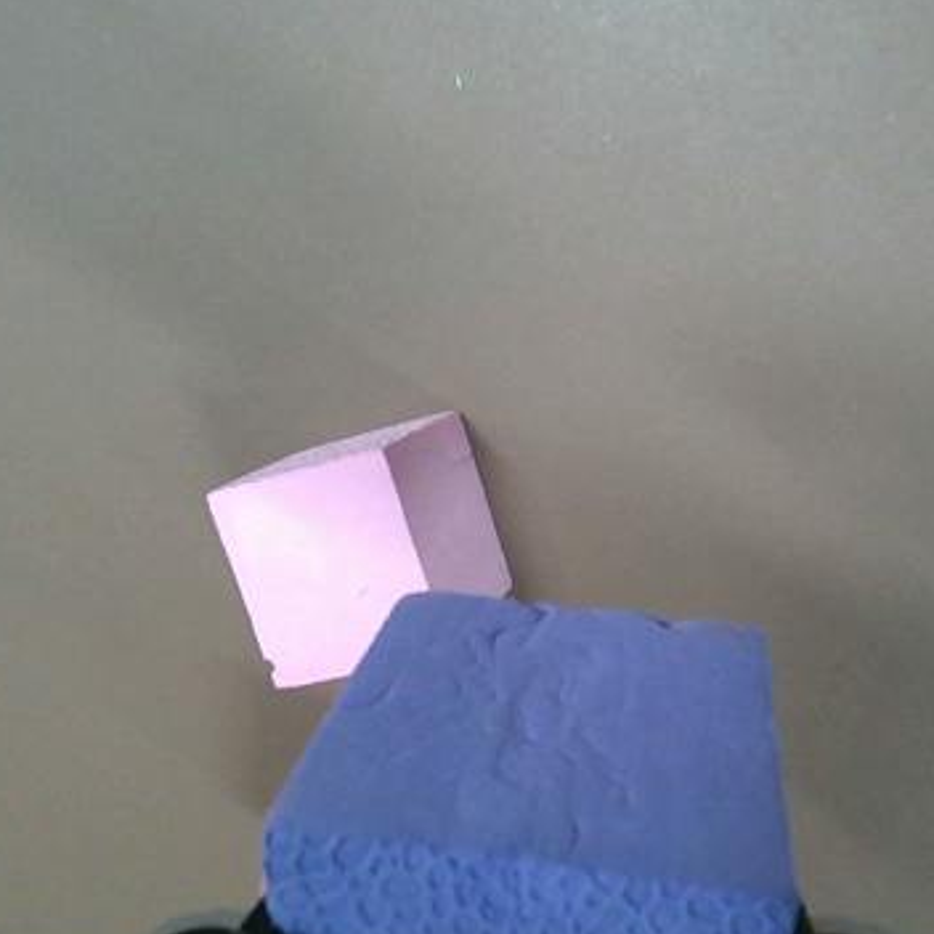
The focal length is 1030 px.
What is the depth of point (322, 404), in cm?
34.7
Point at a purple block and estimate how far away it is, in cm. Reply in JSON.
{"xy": [537, 842], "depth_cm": 11.5}
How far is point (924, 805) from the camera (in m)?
0.342
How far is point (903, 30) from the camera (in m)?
0.280
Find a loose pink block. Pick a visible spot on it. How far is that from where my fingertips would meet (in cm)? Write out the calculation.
Where the fingertips would meet: pixel (546, 893), depth ≈ 16.4 cm
Loose pink block: pixel (359, 553), depth ≈ 29.1 cm
Forward = object depth - fingertip depth = 29.1 - 16.4 = 12.7 cm
Right of the fingertips ≈ -6.1 cm
Down from the fingertips ≈ -4.9 cm
Straight-line distance = √(forward² + right² + down²) = √(12.7² + (-6.1)² + (-4.9)²) = 14.9 cm
